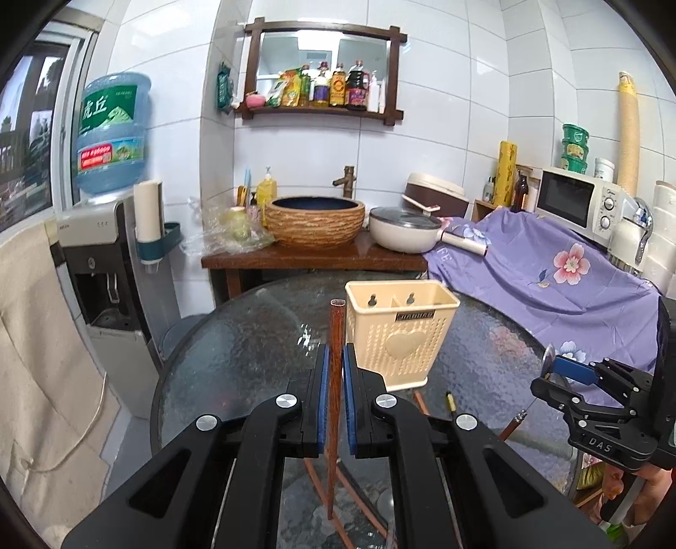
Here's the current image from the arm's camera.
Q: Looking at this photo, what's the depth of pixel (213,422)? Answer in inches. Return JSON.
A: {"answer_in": 2.4}
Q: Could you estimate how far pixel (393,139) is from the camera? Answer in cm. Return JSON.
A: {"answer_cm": 110.8}
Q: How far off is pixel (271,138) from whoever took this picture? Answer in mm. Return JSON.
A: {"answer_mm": 1049}
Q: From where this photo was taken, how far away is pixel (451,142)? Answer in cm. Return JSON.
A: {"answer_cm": 112.5}
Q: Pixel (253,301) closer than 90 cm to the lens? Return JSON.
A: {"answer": true}
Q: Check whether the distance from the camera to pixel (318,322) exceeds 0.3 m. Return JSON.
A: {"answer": true}
